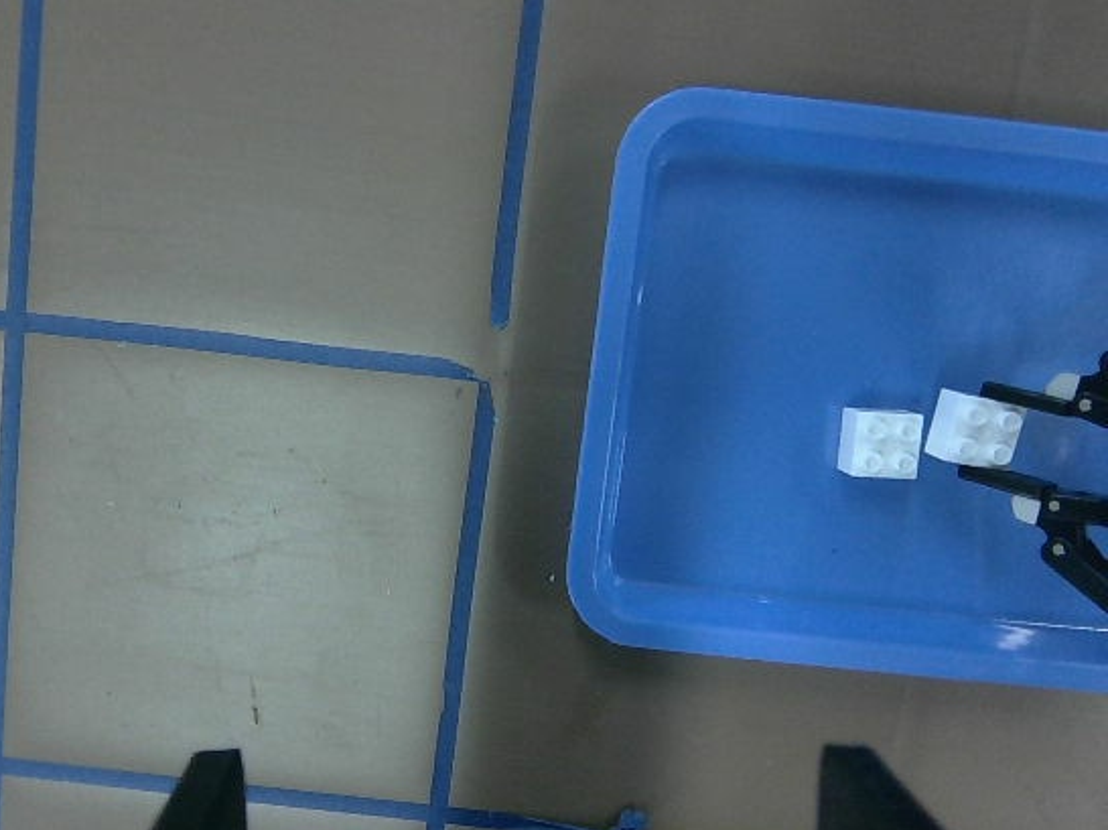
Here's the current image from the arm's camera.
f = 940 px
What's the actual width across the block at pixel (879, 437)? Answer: roughly 3.7 centimeters
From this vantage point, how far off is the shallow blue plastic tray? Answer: roughly 46.7 centimeters
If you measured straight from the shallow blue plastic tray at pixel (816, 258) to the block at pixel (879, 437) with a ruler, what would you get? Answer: roughly 9.3 centimeters
